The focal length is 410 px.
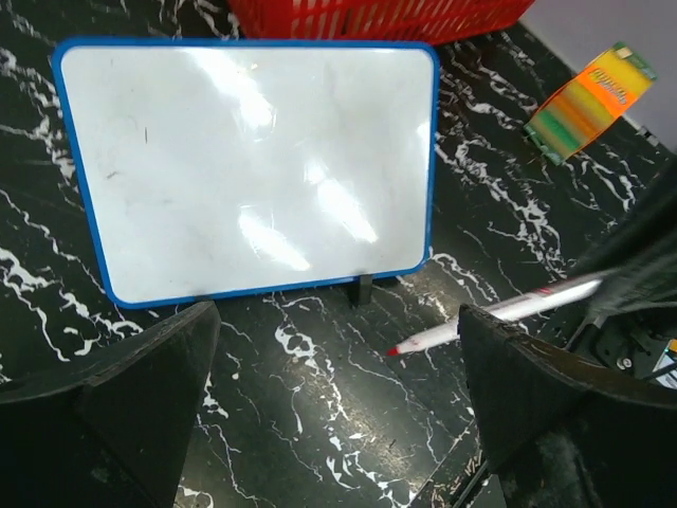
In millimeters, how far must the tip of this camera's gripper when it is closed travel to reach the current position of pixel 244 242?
234

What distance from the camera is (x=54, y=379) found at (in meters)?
0.074

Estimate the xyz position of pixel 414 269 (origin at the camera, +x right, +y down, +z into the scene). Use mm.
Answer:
(75, 12, 419)

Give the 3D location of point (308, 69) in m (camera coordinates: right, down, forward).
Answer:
(-0.025, -0.152, 0.331)

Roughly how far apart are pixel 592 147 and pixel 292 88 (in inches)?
17.82

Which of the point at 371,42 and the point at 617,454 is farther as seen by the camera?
the point at 371,42

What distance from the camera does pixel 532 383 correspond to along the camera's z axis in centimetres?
9.0

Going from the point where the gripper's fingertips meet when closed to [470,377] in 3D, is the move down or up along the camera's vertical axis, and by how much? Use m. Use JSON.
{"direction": "down", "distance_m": 0.019}

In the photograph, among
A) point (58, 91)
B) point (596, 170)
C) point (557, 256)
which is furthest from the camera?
point (596, 170)

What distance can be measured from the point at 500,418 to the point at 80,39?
1.146 ft

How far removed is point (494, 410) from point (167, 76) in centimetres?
31.5

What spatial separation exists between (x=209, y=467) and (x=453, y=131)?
0.457 metres

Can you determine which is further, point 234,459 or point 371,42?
point 234,459

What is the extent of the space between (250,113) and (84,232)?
0.203 metres

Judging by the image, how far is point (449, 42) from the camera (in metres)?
0.566

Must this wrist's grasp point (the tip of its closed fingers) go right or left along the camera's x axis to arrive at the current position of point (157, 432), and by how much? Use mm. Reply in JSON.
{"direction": "left", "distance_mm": 43}

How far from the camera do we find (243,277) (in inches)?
14.80

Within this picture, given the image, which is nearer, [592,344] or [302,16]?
[302,16]

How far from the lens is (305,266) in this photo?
0.387m

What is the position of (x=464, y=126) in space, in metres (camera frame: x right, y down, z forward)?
(0.160, -0.169, 0.527)

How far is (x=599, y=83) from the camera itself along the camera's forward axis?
0.505 meters

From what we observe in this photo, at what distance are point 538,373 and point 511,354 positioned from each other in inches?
0.51

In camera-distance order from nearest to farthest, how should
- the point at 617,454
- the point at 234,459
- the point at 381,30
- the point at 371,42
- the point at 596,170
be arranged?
the point at 617,454
the point at 371,42
the point at 234,459
the point at 381,30
the point at 596,170

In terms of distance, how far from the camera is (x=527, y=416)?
92 mm

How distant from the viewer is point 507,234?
0.491 meters

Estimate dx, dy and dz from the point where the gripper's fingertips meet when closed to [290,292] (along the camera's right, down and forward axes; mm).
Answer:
(-48, 15, 265)

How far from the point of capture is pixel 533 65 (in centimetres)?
58.9
